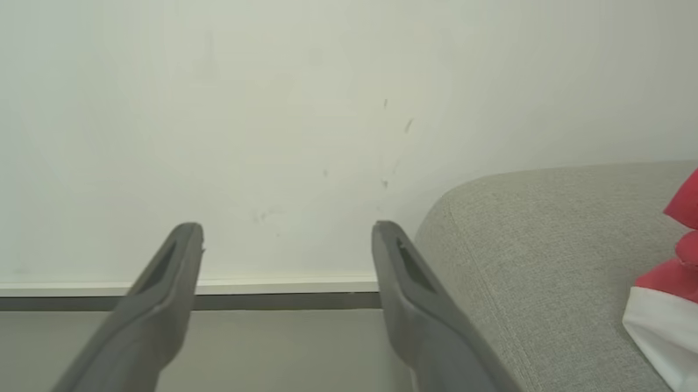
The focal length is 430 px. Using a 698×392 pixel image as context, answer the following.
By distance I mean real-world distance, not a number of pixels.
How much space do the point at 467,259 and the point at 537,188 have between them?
11.8 cm

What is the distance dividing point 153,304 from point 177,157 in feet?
1.951

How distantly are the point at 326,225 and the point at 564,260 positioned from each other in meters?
0.390

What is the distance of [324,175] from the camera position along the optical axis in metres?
0.647

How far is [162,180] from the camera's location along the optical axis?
64.5 cm

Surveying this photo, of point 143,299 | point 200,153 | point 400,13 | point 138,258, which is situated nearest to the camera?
point 143,299

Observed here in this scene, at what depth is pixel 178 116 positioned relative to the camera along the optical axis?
1.954ft

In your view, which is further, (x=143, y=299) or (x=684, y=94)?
(x=684, y=94)

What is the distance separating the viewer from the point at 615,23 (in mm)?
555

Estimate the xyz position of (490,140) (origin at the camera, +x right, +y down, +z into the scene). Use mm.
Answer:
(196, -77, 627)

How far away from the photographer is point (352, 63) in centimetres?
57.0

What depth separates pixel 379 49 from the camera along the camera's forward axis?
1.845ft

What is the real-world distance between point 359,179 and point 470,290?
0.989 ft

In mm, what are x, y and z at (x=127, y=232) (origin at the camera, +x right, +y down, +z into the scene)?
(-373, 63, 690)

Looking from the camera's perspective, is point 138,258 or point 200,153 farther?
point 138,258

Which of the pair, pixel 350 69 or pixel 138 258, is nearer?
pixel 350 69

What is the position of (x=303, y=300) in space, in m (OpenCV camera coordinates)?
(-0.081, 0.185, 0.760)

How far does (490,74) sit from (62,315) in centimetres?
84.6

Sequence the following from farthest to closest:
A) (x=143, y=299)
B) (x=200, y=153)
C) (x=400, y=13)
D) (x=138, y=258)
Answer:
(x=138, y=258)
(x=200, y=153)
(x=400, y=13)
(x=143, y=299)

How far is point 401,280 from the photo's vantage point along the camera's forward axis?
0.305 ft

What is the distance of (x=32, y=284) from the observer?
742 millimetres

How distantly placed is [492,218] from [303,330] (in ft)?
1.387

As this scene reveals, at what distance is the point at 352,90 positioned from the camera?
23.13 inches
